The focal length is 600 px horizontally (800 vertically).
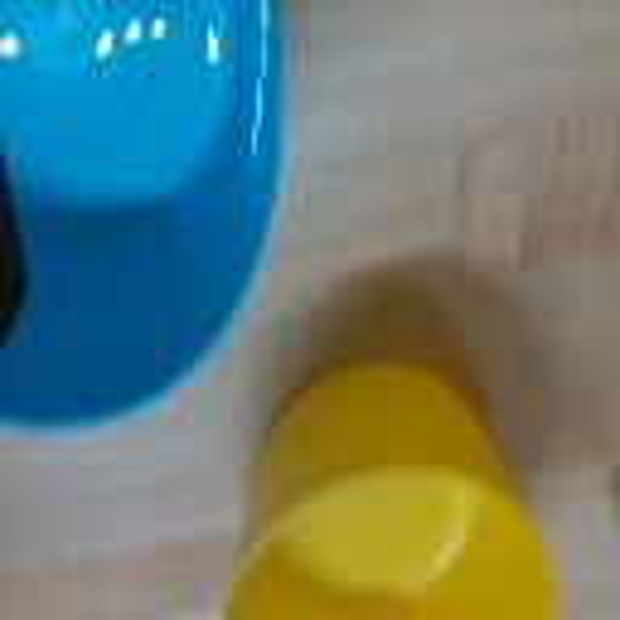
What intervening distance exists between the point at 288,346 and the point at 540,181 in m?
0.094

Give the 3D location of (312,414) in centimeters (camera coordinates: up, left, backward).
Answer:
(-2.8, -0.1, -21.1)

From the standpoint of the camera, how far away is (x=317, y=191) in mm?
190

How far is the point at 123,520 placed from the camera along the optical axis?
0.250 meters

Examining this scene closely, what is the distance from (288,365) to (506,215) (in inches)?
3.35

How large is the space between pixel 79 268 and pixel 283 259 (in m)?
0.063

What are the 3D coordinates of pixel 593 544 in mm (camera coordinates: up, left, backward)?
(-82, -130, -278)

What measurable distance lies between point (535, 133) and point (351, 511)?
0.440 ft

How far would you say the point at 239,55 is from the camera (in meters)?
0.161

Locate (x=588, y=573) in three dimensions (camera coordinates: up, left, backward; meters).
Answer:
(-0.095, -0.132, -0.287)

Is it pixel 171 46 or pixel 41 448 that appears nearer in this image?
pixel 171 46

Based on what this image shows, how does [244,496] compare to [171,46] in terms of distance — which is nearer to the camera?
[171,46]

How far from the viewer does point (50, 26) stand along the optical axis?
6.34 inches

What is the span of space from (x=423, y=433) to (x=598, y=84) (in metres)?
0.096

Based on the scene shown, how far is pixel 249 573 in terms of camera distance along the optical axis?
231 mm

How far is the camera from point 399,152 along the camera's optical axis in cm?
18.6

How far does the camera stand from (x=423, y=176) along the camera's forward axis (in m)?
0.190

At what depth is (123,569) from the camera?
0.864ft

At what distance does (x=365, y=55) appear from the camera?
172 millimetres

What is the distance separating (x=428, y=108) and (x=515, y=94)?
26 millimetres
